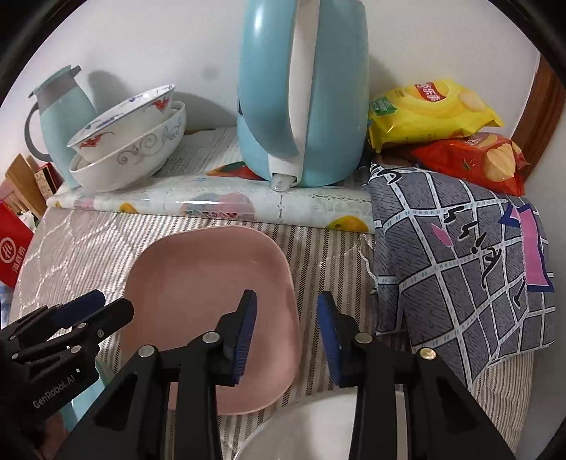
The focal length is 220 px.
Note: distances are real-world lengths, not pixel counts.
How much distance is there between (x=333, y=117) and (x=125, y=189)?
26.0 centimetres

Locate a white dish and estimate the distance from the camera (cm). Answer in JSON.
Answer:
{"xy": [307, 427], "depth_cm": 8.5}

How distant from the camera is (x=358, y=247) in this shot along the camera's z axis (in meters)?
0.193

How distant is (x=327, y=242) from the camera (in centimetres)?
19.6

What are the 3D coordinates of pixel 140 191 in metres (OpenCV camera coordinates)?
(-0.179, -0.060, 0.216)

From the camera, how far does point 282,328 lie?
0.480 feet

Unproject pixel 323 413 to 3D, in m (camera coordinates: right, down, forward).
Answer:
(0.019, 0.089, 0.086)

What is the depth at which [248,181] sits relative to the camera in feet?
0.705

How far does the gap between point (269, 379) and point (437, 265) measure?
0.430ft

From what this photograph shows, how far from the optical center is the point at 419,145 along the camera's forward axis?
0.204 meters

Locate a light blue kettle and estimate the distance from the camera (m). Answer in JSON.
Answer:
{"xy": [304, 88], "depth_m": 0.134}

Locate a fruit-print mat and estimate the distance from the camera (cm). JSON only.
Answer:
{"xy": [212, 203], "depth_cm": 19.1}

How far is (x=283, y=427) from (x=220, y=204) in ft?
0.585

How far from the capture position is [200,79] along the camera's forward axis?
0.816 feet

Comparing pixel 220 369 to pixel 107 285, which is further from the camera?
pixel 107 285

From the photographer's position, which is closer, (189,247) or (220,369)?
(220,369)

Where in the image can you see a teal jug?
[59,117]

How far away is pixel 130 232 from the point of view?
20.9 centimetres

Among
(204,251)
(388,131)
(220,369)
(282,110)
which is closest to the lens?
(220,369)

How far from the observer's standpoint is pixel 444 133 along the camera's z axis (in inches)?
6.79

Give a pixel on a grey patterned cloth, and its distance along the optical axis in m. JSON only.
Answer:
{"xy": [460, 262], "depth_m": 0.127}

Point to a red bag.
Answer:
(13, 247)

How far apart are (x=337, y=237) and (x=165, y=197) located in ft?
0.583
